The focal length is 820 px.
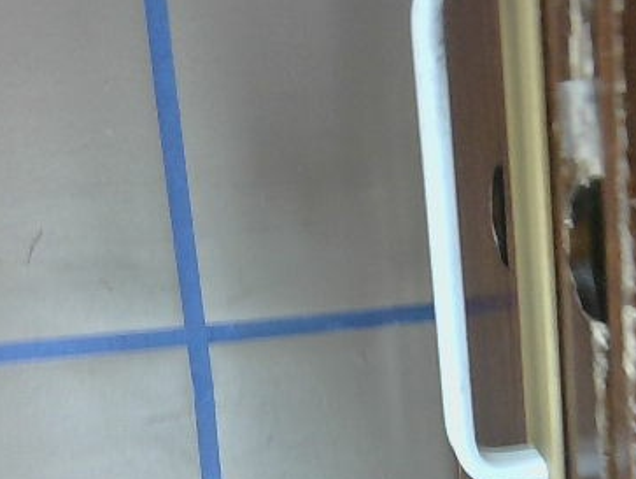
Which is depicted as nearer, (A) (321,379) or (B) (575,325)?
(B) (575,325)

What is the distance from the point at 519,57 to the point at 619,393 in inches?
3.99

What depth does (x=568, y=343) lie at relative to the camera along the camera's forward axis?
0.788ft

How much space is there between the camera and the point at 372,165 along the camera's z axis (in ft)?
1.346

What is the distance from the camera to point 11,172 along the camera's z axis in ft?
1.295

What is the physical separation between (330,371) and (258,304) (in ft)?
0.172

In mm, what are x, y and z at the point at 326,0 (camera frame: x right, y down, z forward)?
(4, -112, 396)

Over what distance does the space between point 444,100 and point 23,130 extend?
0.706 ft

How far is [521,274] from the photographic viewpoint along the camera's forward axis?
0.258 metres

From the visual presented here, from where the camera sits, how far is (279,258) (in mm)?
415

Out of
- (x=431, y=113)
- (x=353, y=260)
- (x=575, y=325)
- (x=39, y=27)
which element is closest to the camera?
(x=575, y=325)

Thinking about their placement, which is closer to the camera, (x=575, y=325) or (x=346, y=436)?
(x=575, y=325)

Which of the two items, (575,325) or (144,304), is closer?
(575,325)

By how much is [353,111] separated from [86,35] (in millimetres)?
127

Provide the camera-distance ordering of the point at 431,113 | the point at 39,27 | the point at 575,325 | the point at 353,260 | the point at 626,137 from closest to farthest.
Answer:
1. the point at 626,137
2. the point at 575,325
3. the point at 431,113
4. the point at 39,27
5. the point at 353,260

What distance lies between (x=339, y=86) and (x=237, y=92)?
4.9 centimetres

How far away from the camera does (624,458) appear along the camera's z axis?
0.213 metres

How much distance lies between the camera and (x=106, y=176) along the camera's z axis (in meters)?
0.400

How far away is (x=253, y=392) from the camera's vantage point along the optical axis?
0.425m

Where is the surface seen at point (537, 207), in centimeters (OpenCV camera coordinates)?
(6.5, -0.9, 24.3)

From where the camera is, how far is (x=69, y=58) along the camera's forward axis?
38.9 cm

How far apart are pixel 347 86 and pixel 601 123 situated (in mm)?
213

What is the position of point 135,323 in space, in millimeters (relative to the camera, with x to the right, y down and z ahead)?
(-91, 42, 414)
